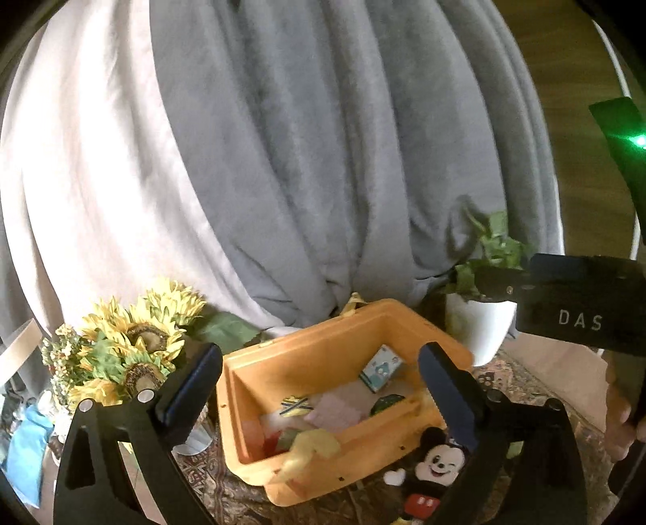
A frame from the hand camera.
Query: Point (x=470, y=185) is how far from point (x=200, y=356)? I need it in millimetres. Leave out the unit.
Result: 445
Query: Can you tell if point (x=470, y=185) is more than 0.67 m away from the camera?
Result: No.
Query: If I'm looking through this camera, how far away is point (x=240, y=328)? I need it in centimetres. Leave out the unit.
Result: 36.4
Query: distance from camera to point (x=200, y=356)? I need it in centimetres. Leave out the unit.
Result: 9.0
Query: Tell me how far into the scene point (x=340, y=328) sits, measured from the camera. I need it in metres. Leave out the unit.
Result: 0.369
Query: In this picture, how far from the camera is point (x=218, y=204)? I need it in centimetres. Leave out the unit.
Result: 35.8
